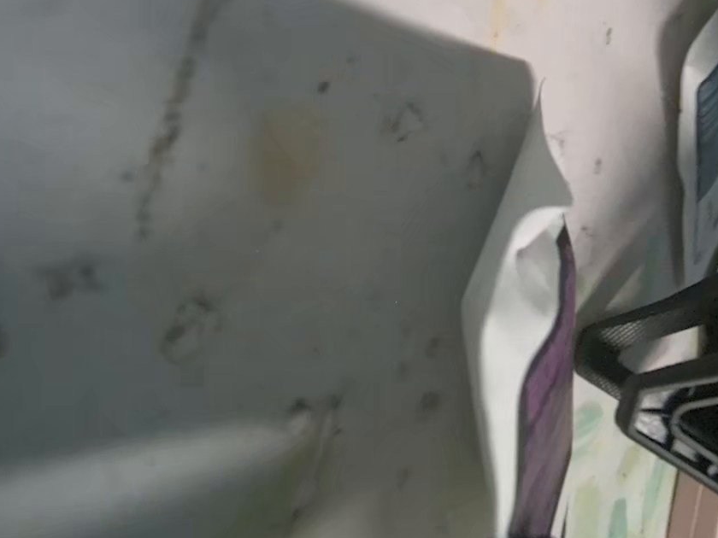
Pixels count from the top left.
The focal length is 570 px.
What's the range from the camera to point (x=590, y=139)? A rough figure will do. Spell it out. One hundred fifty millimetres
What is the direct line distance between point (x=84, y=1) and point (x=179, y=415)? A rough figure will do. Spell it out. Forty-nine millimetres
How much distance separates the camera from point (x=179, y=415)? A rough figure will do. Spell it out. Eighty-eight millimetres
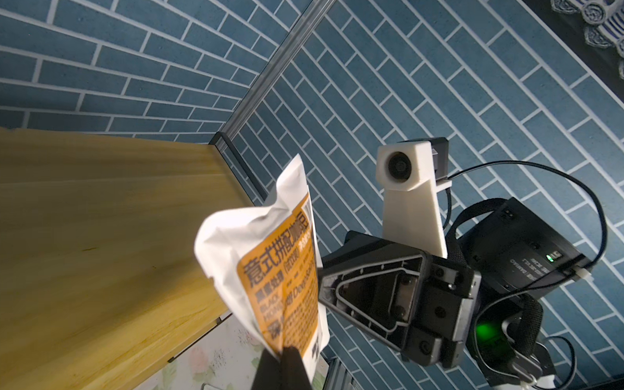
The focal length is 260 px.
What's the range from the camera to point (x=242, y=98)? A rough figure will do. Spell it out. Seven hundred twenty-one millimetres
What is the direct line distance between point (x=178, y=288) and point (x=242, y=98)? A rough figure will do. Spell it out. Six hundred twenty-one millimetres
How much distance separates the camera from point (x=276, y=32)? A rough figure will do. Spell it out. Six hundred twelve millimetres
